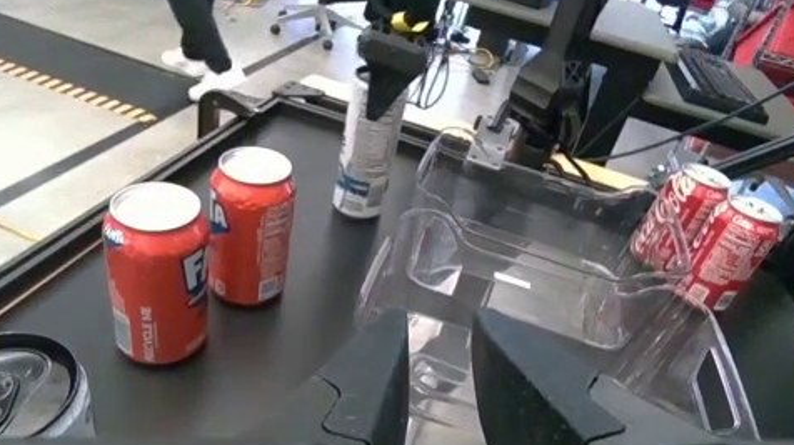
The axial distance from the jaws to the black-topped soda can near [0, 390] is 2.5in.
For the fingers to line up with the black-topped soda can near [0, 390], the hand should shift 6.0in left.
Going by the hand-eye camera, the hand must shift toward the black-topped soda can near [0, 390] down.
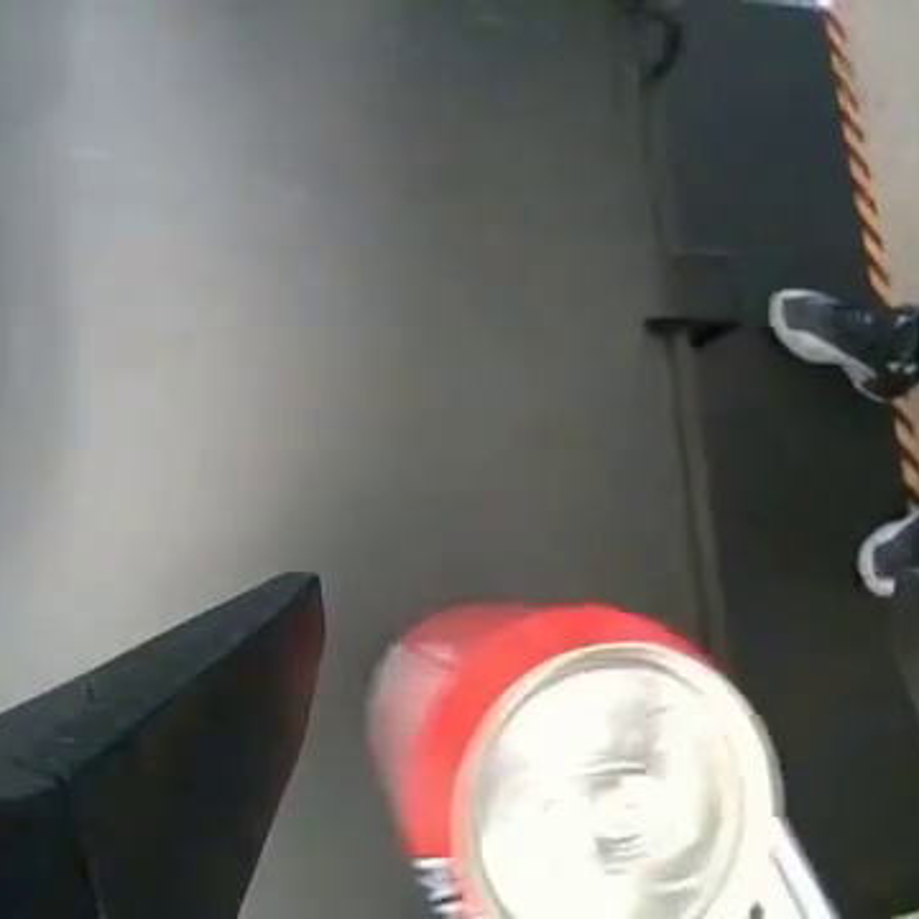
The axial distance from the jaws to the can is 0.5in.
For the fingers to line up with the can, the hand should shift 0.2in left.
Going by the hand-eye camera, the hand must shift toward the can down.
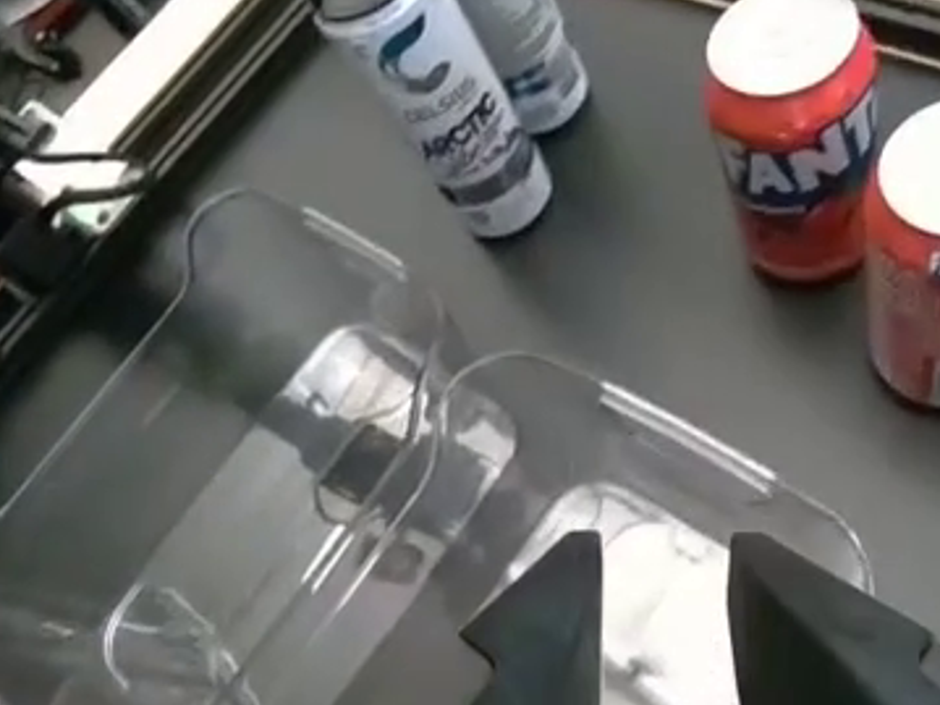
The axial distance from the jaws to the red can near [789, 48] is 9.3in.
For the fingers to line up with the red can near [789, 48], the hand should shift 2.5in right.
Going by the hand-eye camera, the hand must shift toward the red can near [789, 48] up.
